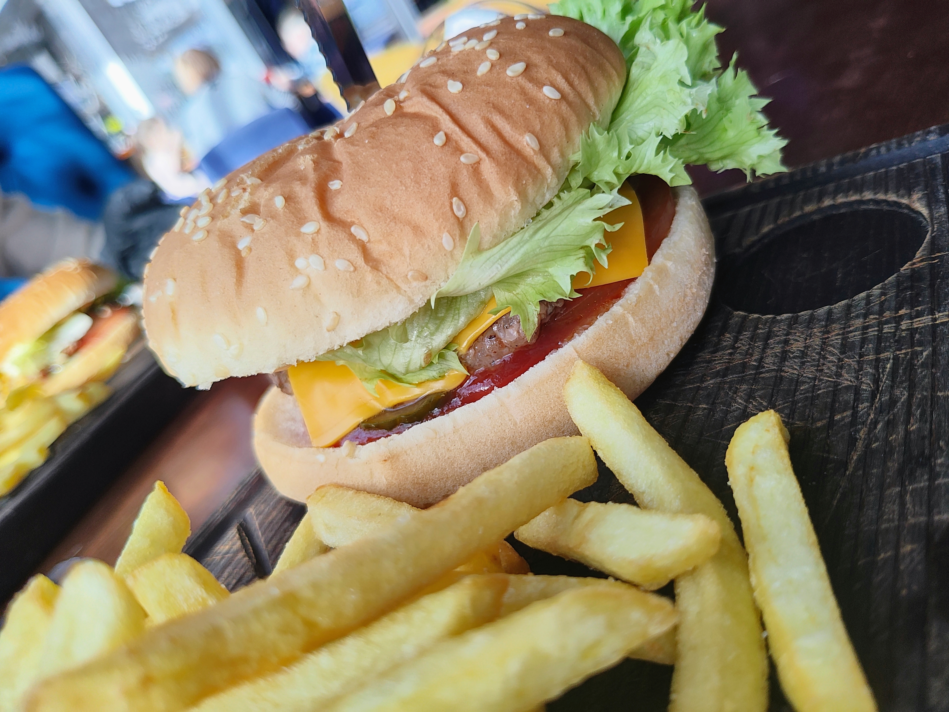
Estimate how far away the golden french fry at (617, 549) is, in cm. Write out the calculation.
Edges: (516, 529), (709, 557)
Physical span ≈ 2.8 cm
Apparent span = sqrt((709 - 516)^2 + (557 - 529)^2) = 195 px
Focal length ≈ 680 px
Distance = focal length * physical span / apparent span = 680 * 2.8 / 195 = 9.8 cm
